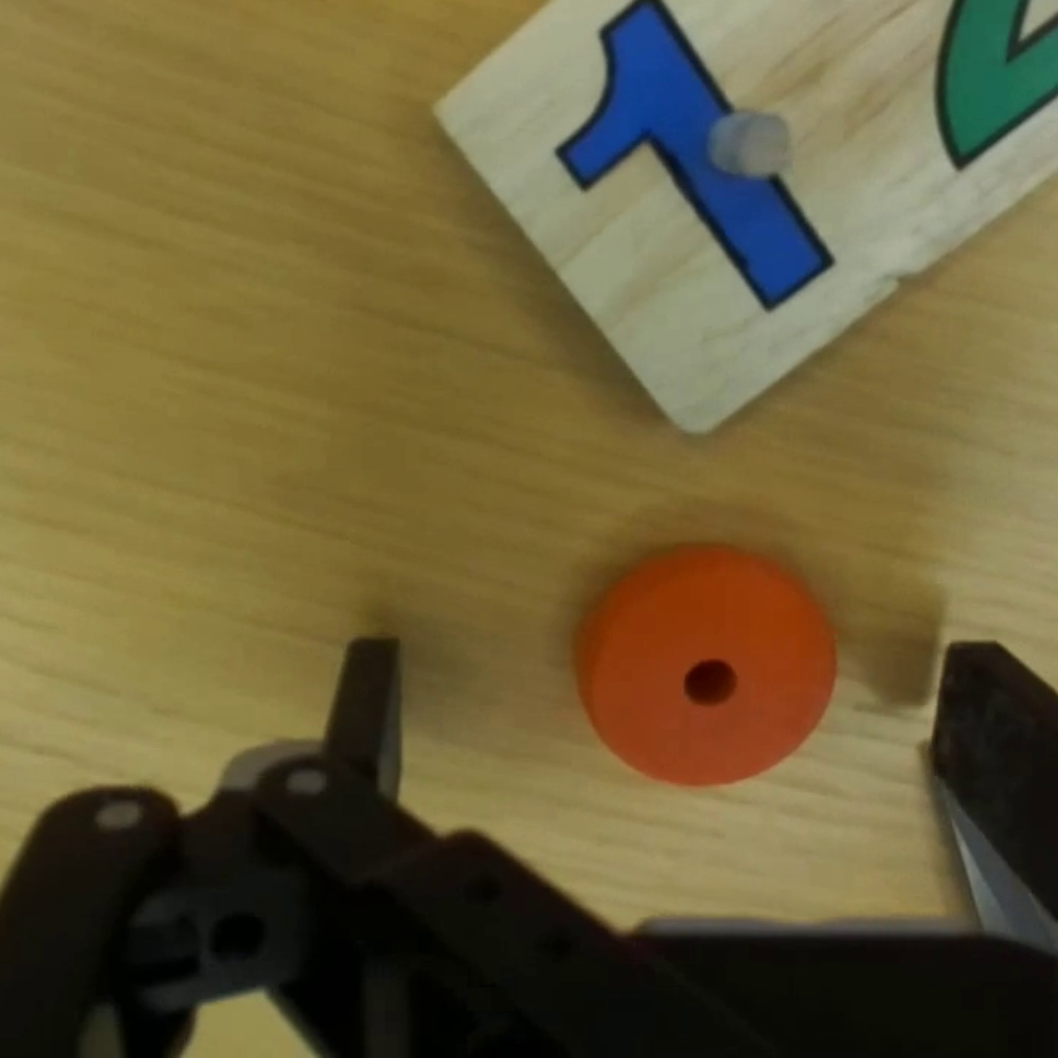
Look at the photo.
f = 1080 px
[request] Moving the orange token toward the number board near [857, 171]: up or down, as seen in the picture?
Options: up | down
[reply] up
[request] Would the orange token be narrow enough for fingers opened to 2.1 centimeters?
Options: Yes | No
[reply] No
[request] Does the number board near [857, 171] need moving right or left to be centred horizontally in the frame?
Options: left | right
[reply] left
